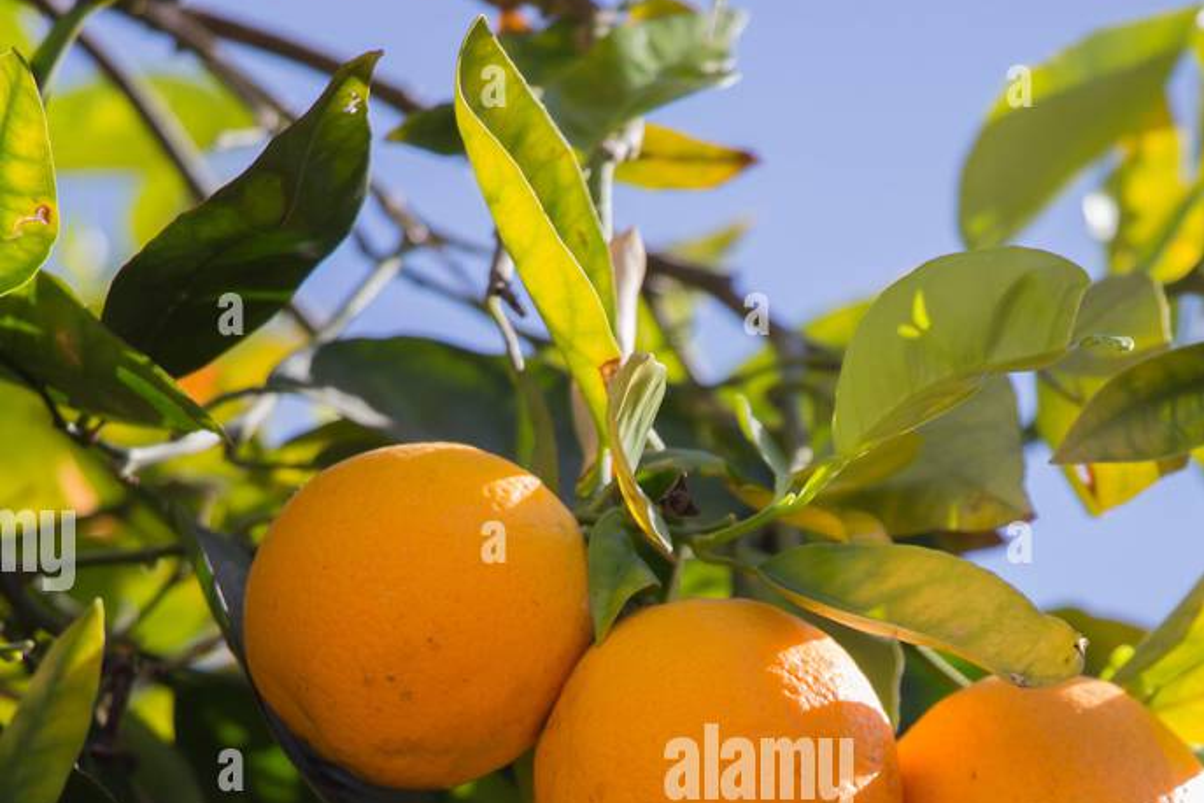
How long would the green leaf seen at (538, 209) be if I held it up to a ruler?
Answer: approximately 86 mm
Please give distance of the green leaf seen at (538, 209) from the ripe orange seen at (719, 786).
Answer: approximately 119 mm
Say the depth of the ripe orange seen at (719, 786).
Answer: approximately 664 mm
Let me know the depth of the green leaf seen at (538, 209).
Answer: approximately 676 mm
